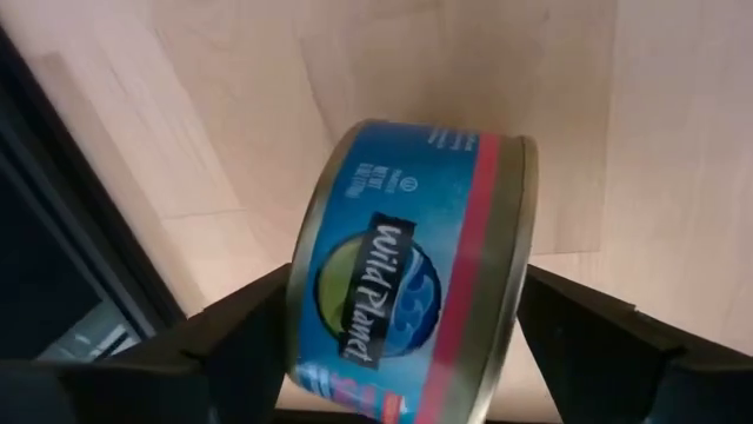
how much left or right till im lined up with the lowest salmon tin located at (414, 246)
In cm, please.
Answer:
0.3 to the left
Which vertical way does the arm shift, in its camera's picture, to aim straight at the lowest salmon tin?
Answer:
up
